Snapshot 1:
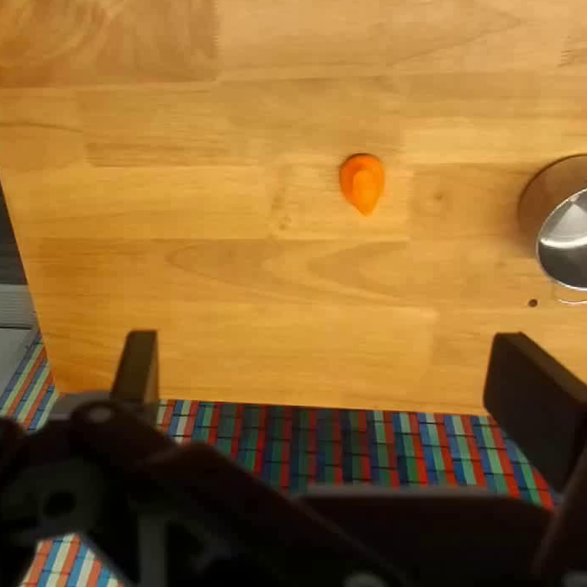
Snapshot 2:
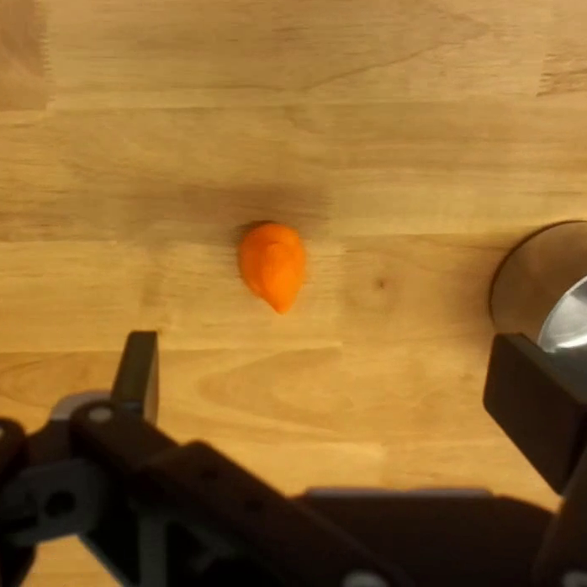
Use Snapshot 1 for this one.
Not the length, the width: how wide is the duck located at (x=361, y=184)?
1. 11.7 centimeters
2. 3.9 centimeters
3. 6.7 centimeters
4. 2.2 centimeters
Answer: 2
